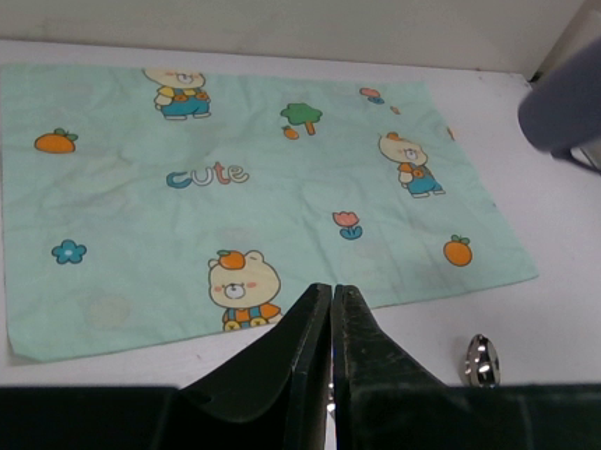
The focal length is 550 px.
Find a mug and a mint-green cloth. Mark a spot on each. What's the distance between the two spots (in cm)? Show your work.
Mug: at (579, 104), depth ~ 45.0 cm
Mint-green cloth: at (116, 232), depth ~ 50.2 cm
Offset across the image ~ 41.9 cm
Depth offset = 50.2 - 45.0 = 5.2 cm
Total distance = sqrt(offset across the image**2 + depth offset**2) = sqrt(41.9**2 + 5.2**2) = 42.2 cm
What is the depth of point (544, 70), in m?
1.020
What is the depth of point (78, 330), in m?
0.437
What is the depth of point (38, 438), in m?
0.032
